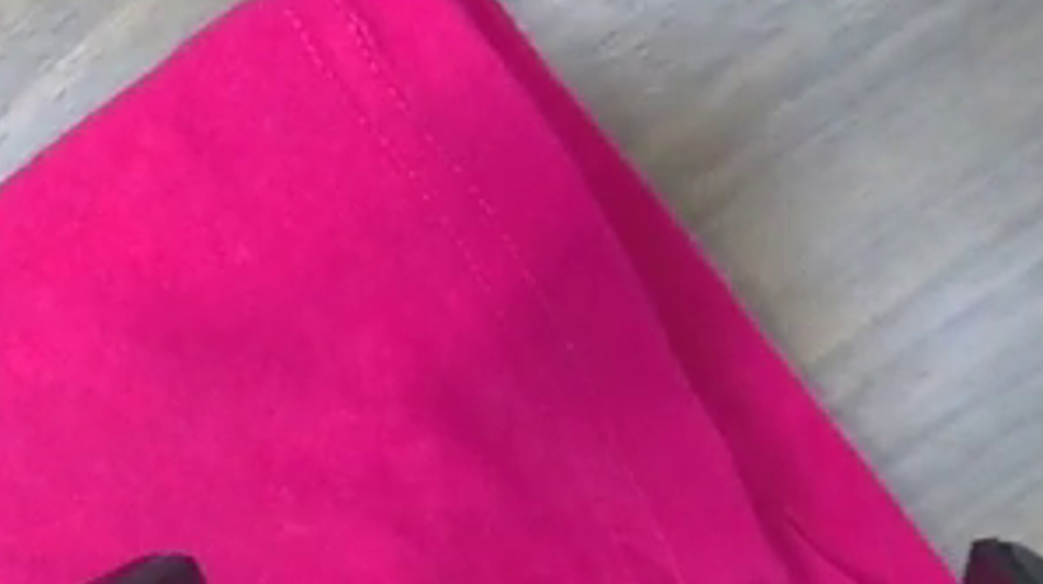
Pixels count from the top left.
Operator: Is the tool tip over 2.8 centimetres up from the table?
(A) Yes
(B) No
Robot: (A) Yes
